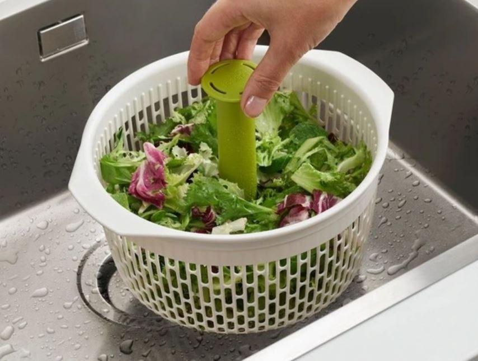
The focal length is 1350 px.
camera-to-salad greens distance (inches): 42.5
range to the white rim of colander at 151,229 (inches): 39.5
camera range to the green stem of spinner at 233,123 (inches): 42.8
lens-to-green lettuce leaf at 224,201 distance (inches): 42.4
lens-to-white plastic colander at 239,259 distance (inches): 40.5
which nearer point 451,271 vs point 248,173: point 451,271
the white rim of colander at 151,229 to the green stem of spinner at 233,123 straight line (inches): 5.2
